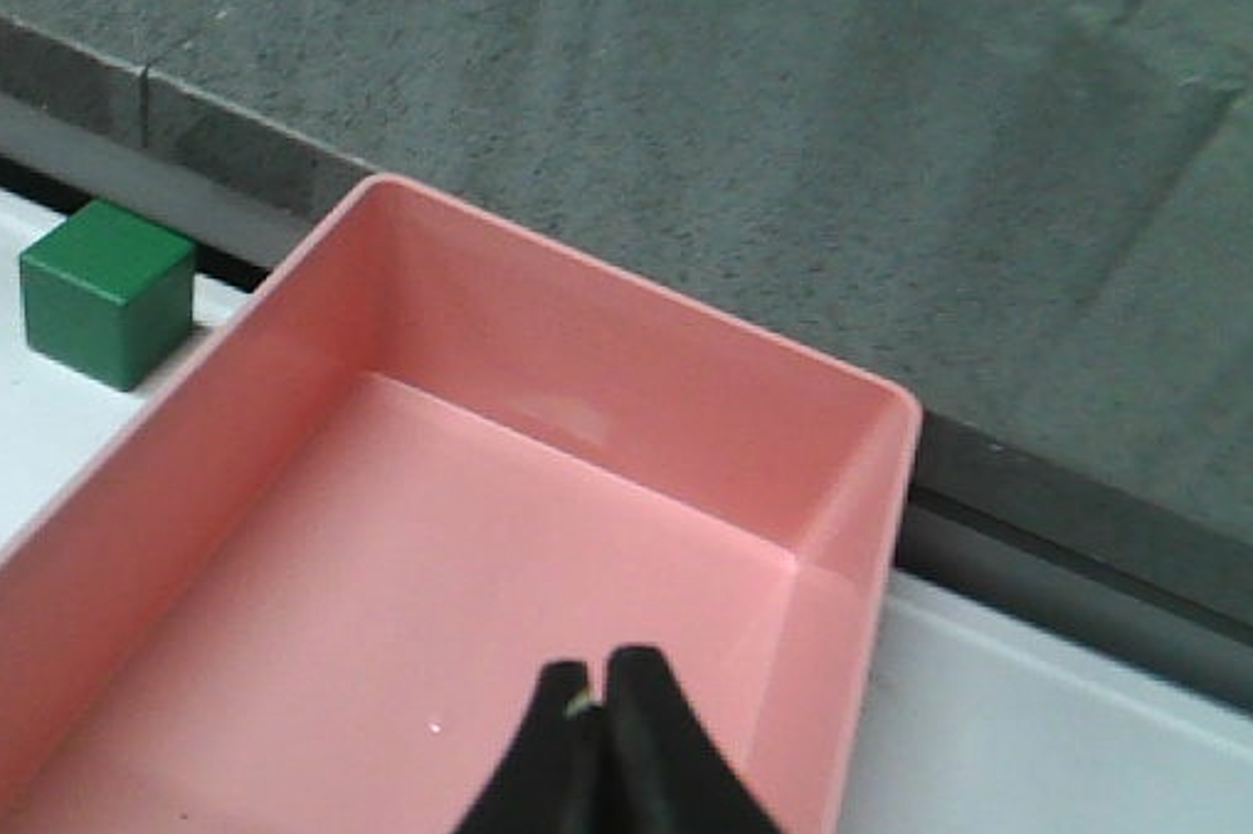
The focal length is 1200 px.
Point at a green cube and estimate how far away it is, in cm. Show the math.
Location: (104, 282)
Edge pixels: (24, 253), (189, 331)
Size in pixels = sqrt((189 - 24)**2 + (331 - 253)**2) = 183 px
True size ~ 7.1 cm
Distance from the camera = focal length * true size / size in pixels = 1200 * 7.1 / 183 = 46.6 cm
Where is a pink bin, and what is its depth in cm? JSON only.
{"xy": [462, 457], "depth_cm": 51.6}
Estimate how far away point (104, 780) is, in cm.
38.1
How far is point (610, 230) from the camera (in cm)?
50.8
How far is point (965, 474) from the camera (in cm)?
49.0
